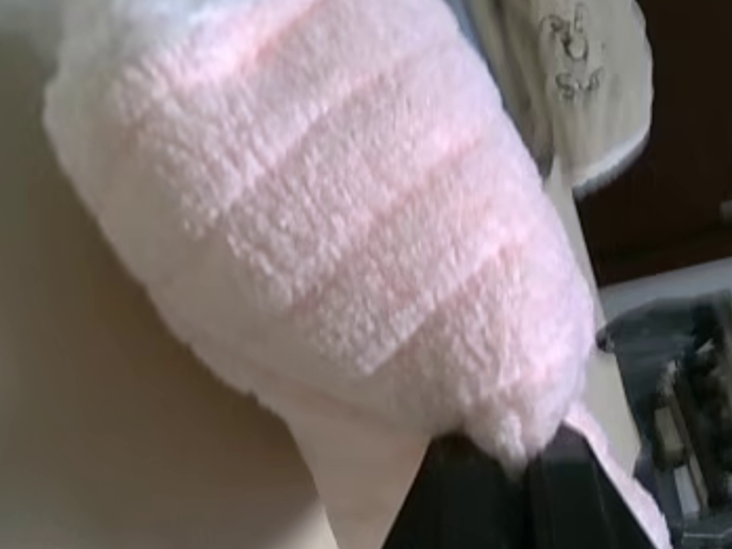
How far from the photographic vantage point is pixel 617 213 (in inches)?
62.53

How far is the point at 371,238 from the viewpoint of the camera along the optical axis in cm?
10.8

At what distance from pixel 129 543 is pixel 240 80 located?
11.3 centimetres

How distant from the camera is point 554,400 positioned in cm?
10.4

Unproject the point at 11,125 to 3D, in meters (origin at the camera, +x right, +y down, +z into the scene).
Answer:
(-0.073, -0.030, 0.180)

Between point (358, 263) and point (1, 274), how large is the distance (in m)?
0.092

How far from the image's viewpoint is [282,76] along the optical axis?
11.1 centimetres

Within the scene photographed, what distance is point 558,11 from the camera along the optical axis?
1.309ft

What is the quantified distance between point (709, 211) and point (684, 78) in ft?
0.801

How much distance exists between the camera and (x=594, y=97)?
1.329 ft

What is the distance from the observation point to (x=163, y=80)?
0.101m

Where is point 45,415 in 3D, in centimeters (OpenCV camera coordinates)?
(-6.3, 2.8, 16.6)

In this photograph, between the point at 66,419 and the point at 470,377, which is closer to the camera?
the point at 470,377

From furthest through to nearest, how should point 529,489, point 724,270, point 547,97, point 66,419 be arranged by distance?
point 724,270 → point 547,97 → point 66,419 → point 529,489

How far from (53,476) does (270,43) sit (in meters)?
0.099

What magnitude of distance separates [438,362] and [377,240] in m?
0.018

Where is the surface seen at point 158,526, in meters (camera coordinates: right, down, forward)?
(-0.046, 0.057, 0.185)

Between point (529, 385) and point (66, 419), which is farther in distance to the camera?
point (66, 419)

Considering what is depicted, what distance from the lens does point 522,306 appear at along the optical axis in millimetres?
107

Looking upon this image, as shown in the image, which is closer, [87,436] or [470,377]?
[470,377]

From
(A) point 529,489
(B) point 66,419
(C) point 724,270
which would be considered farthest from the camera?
(C) point 724,270

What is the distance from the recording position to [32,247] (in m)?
0.176

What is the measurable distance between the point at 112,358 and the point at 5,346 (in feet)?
0.093
